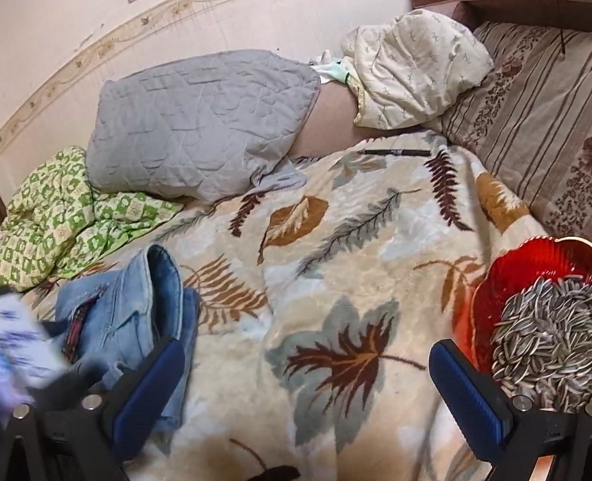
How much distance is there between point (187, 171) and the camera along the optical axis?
0.54m

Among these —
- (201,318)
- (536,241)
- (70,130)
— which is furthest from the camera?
(70,130)

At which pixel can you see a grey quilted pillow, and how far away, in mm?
(203,125), 544 mm

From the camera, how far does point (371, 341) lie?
0.25m

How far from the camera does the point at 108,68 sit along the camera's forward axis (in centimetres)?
74.7

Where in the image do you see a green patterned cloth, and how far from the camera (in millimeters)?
(64,211), 558 millimeters

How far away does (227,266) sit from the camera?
1.340 feet

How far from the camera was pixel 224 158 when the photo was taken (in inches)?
20.76

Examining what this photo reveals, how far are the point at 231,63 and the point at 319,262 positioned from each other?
0.51m

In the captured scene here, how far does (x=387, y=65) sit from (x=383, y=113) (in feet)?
0.41

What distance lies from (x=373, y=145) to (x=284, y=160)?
0.20 metres

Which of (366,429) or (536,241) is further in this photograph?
(536,241)

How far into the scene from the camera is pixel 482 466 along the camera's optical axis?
12.6cm

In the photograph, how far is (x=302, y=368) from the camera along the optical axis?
0.23m

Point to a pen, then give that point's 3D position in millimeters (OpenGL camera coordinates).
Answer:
(395, 151), at (201, 181, -556)

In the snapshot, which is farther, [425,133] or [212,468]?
[425,133]

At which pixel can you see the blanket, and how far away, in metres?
[347,274], 0.324 metres

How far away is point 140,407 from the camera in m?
0.07

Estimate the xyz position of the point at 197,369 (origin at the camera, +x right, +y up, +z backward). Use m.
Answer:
(-0.103, -0.132, -0.273)

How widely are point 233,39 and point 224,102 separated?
16.53 inches

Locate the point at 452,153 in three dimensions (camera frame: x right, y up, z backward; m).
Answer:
(0.292, 0.167, -0.485)

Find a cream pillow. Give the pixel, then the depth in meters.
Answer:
(415, 67), 0.539 meters

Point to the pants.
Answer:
(131,312)
